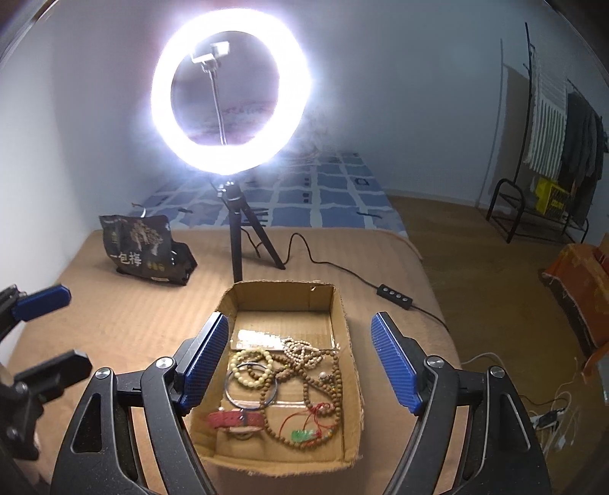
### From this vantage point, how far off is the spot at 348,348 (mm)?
262mm

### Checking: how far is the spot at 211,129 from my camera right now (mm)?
298mm

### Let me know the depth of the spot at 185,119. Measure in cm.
29.0cm

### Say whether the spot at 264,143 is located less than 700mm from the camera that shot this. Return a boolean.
true

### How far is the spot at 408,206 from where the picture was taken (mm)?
1506mm

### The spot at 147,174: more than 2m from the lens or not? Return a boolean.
false

